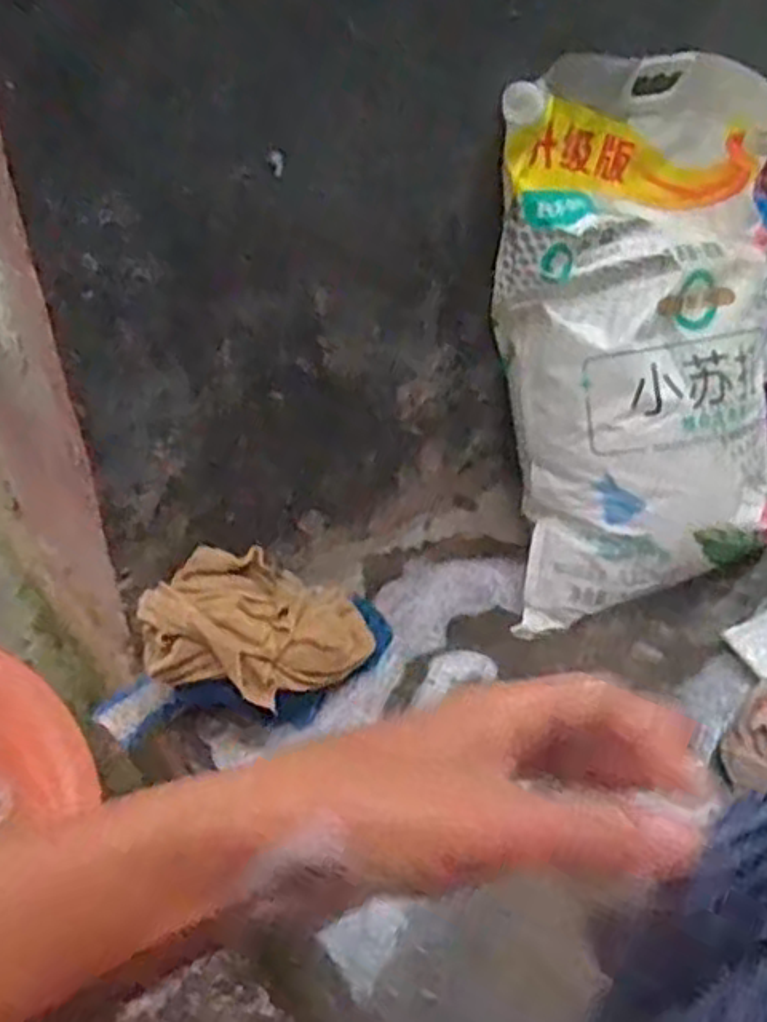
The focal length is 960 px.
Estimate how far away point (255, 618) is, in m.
0.737
